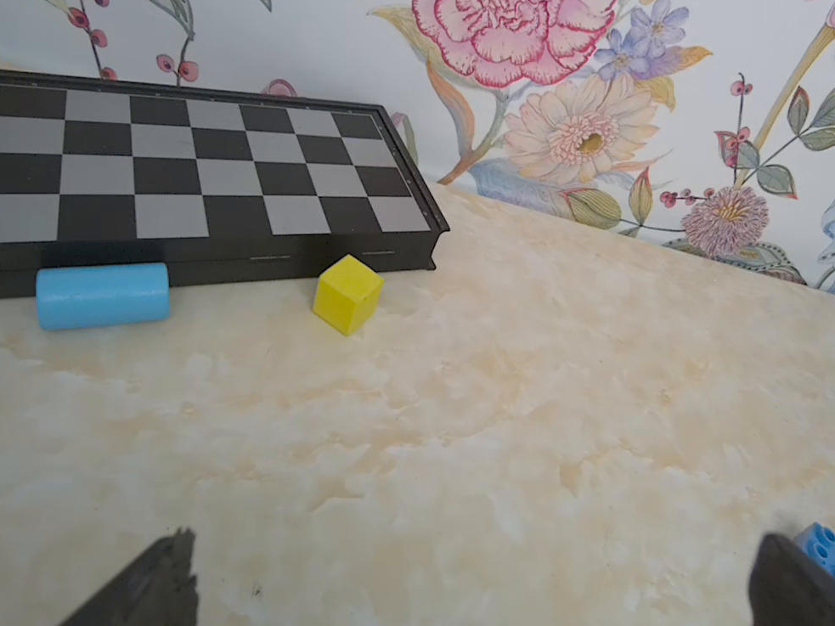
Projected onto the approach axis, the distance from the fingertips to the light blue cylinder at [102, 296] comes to 186 millimeters.
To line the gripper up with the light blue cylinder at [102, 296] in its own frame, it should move 189 millimeters to the left and 64 millimeters down.
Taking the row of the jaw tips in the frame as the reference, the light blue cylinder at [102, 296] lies above it.
